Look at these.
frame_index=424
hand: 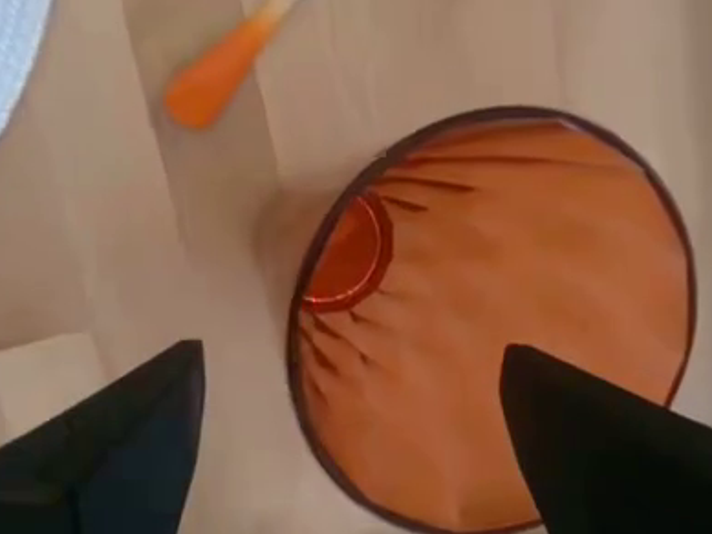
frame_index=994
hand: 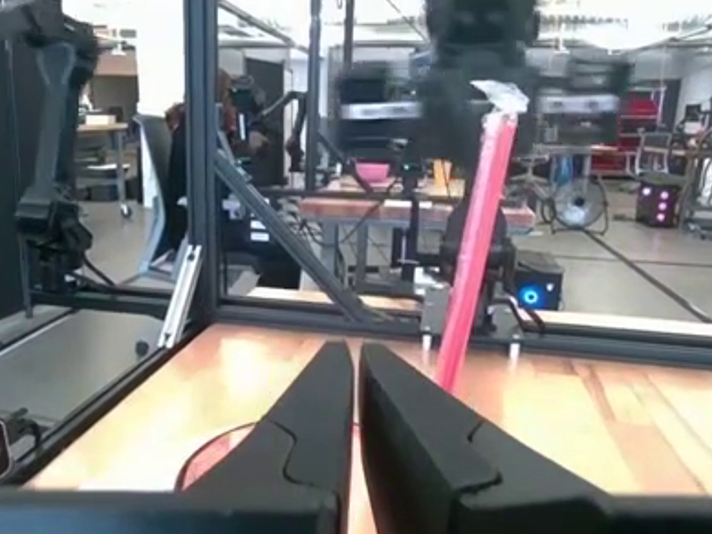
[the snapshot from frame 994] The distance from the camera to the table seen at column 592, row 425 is 60 centimeters.
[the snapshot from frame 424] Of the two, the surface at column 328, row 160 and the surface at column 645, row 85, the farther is the surface at column 645, row 85.
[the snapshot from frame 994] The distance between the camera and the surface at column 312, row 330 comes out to 83 centimeters.
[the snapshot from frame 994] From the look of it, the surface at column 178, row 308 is 77 centimeters from the camera.
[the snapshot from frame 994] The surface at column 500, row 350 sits 79 centimeters from the camera.
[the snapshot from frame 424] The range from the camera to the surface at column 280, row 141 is 25 centimeters.
